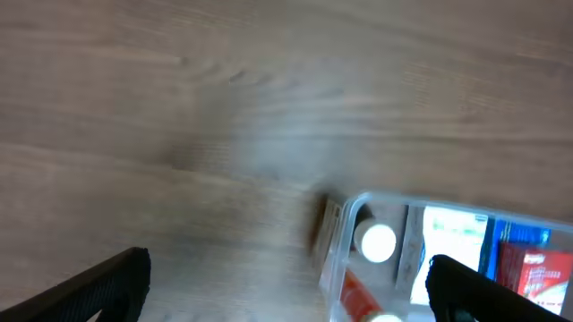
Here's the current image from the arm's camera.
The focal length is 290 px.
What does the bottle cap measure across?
Roughly 1.4 in.
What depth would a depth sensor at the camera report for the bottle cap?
Looks like 9.2 in.
